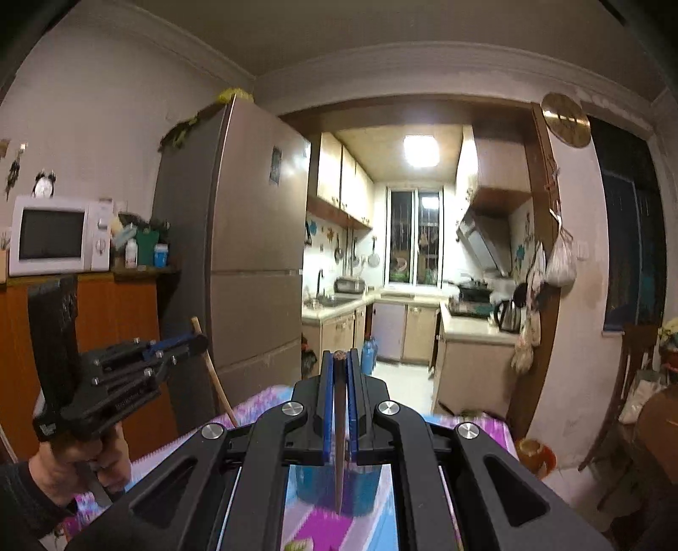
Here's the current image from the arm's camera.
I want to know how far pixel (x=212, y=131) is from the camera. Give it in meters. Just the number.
0.803
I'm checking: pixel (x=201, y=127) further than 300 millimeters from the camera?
Yes
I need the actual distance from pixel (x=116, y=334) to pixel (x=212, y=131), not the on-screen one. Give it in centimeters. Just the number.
83.9
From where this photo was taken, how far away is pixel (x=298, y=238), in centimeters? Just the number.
123.8
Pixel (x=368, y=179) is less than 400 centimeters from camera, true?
Yes
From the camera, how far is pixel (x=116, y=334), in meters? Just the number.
0.662
